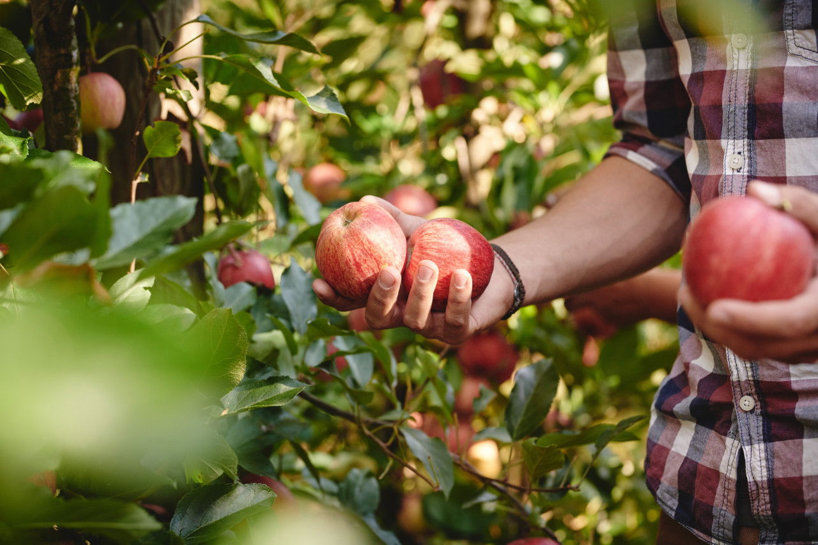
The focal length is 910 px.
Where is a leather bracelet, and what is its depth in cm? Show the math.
Location: (516, 280)
Edge pixels: (496, 245), (519, 309)
Apparent size = √((519 − 496)² + (309 − 245)²) = 68 px
Physical size ≈ 5.7 cm
Depth = focal length × physical size ÷ apparent size = 910 × 5.7 ÷ 68 = 76.3 cm
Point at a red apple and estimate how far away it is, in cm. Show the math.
Location: (746, 253)
Edge pixels: (684, 248), (813, 256)
Apparent size = √((813 − 684)² + (256 − 248)²) = 129 px
Physical size ≈ 7.7 cm
Depth = focal length × physical size ÷ apparent size = 910 × 7.7 ÷ 129 = 54.3 cm
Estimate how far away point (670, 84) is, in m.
0.777
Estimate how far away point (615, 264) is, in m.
0.790
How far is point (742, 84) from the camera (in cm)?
66.1
